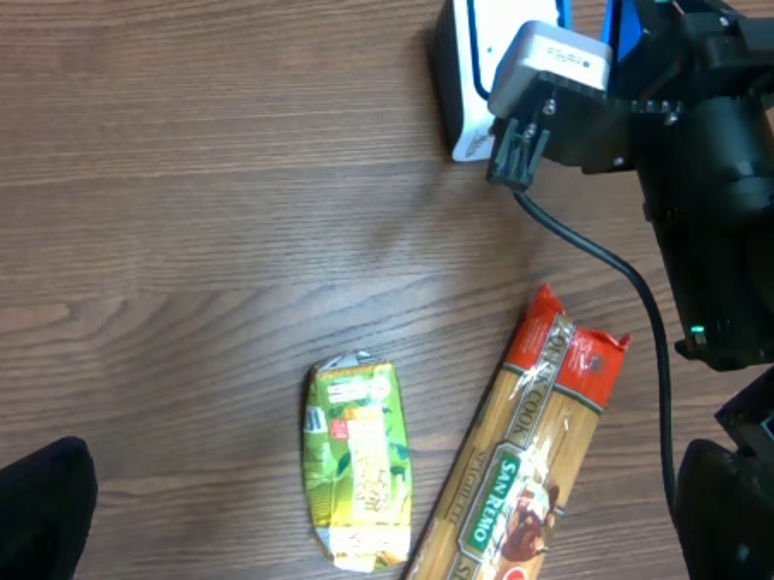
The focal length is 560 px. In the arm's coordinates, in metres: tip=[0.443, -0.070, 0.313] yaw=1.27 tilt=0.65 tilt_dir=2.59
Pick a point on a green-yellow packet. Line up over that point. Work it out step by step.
Green-yellow packet: at (354, 428)
Spot straight below the gripper: (294, 392)
Gap right in the picture ≈ 0.039 m
Gap up in the picture ≈ -0.021 m
Picture right, in the arm's axes = (cos(yaw), sin(yaw)) = (cos(1.27), sin(1.27)) = (0.296, 0.955)
Picture up, in the arm's axes = (-sin(yaw), cos(yaw)) = (-0.955, 0.296)
Move = gap right × picture right + gap up × picture up = 0.039 × (0.296, 0.955) + (-0.021) × (-0.955, 0.296) = (0.032, 0.031) m
New position = tip + move = (0.443, -0.070) + (0.032, 0.031) = (0.475, -0.039) m
Length of the move = √(0.032² + 0.031²) = 0.045 m
Already lined up (within 0.02 m)? 0.045 ≥ 0.02, so no
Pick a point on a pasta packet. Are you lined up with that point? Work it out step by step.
Pasta packet: at (496, 520)
Spot straight below the gripper: (294, 392)
Gap right in the picture ≈ 0.136 m
Gap up in the picture ≈ -0.084 m
Picture right, in the arm's axes = (cos(yaw), sin(yaw)) = (cos(1.27), sin(1.27)) = (0.296, 0.955)
Picture up, in the arm's axes = (-sin(yaw), cos(yaw)) = (-0.955, 0.296)
Move = gap right × picture right + gap up × picture up = 0.136 × (0.296, 0.955) + (-0.084) × (-0.955, 0.296) = (0.120, 0.105) m
New position = tip + move = (0.443, -0.070) + (0.120, 0.105) = (0.563, 0.035) m
Length of the move = √(0.120² + 0.105²) = 0.159 m
Lined up (within 0.02 m)? 0.159 ≥ 0.02, so no
